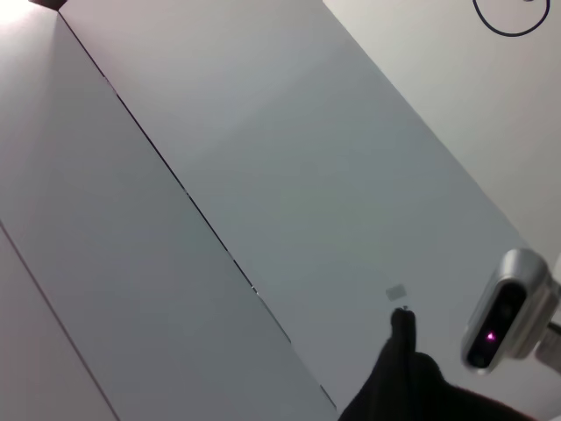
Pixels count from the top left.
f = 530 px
distance camera to the surface at (288, 347) = 89.6 centimeters
farther of the surface at (46, 274) and the surface at (541, 167) = The surface at (541, 167)
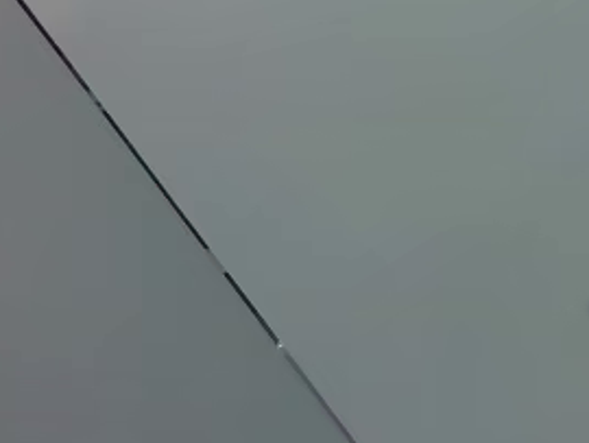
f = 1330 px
distance camera to the surface at (271, 389) = 87.1 centimeters
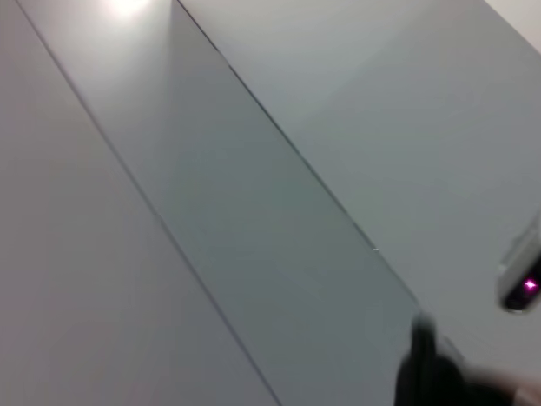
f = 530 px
distance camera to the surface at (220, 151) = 84.9 centimeters
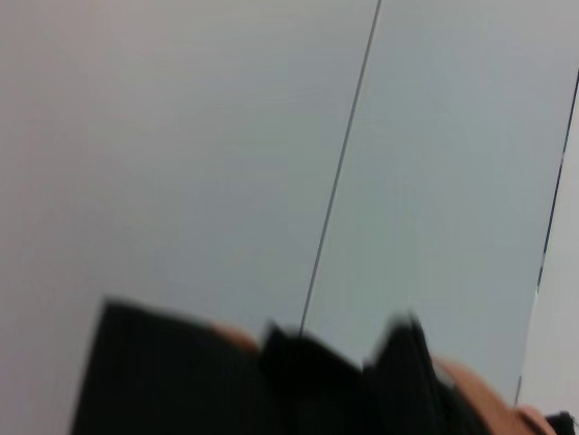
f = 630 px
distance camera to the surface at (146, 237) = 45.8 centimeters
